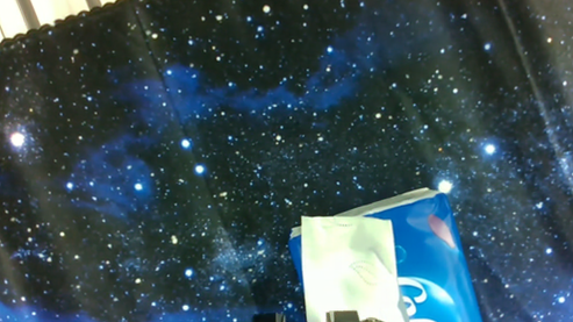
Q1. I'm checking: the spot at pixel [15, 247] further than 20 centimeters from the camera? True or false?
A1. True.

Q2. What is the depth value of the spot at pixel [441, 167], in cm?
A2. Approximately 33.5 centimeters.

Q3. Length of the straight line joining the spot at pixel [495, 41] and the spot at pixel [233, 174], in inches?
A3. Approximately 7.4 inches.

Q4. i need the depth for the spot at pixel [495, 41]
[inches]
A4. Approximately 13.2 inches.

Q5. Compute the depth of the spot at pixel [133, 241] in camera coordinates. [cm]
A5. Approximately 33.4 centimeters.

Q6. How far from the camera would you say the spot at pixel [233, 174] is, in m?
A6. Approximately 0.335 meters.

